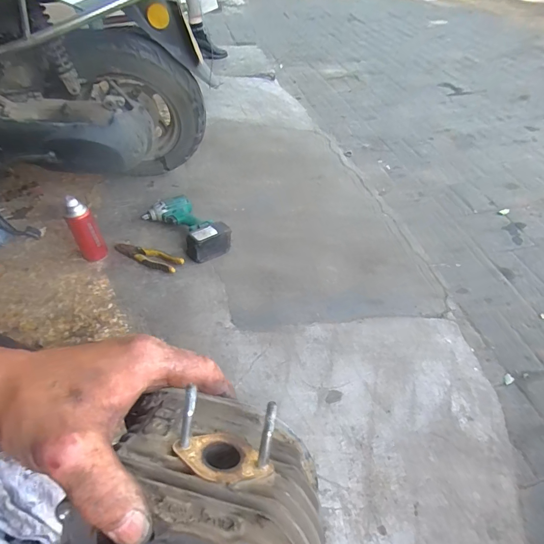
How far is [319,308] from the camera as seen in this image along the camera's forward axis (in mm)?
884

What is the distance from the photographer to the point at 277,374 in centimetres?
73.6

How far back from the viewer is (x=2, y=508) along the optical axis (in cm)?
52.7

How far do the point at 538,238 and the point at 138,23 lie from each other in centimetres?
131.2

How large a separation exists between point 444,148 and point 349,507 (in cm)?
154.1

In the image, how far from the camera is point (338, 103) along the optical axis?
6.294 feet

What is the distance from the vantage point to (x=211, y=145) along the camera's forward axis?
131.4cm

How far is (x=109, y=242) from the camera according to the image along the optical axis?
38.05 inches

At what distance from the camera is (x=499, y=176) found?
56.40 inches

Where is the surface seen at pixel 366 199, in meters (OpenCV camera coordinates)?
(0.337, -0.261, 1.303)

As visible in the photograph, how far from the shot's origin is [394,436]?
2.269 ft

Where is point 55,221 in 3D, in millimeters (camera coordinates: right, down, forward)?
(-598, -139, 1007)

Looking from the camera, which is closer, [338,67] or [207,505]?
[207,505]

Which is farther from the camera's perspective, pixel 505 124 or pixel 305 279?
pixel 505 124

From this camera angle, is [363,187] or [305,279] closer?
[305,279]

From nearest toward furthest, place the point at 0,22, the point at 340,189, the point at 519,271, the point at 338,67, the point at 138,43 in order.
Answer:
the point at 0,22, the point at 138,43, the point at 519,271, the point at 340,189, the point at 338,67

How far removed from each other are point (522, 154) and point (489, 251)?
2.237ft

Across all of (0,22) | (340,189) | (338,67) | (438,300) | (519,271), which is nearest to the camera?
(0,22)

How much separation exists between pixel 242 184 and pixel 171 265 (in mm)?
450

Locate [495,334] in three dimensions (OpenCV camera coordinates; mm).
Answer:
(583, 164, 951)

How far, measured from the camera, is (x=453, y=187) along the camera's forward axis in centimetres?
140.4

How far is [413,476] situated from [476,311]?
535 millimetres

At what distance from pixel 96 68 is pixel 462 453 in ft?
3.81
